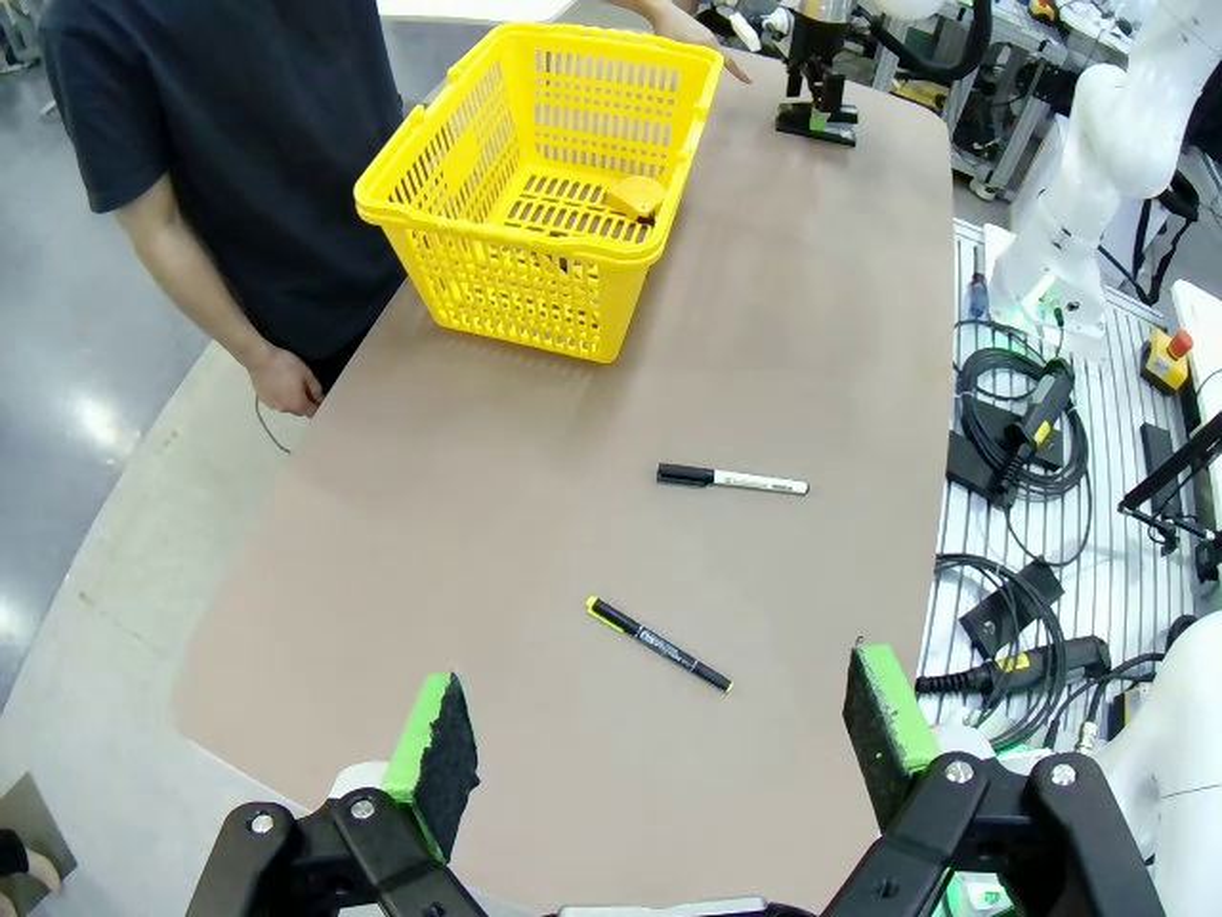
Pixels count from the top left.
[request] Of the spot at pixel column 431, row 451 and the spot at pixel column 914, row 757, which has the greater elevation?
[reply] the spot at pixel column 914, row 757
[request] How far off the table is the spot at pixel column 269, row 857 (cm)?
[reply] 44.6 cm
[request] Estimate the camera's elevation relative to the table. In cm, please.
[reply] 54.2 cm
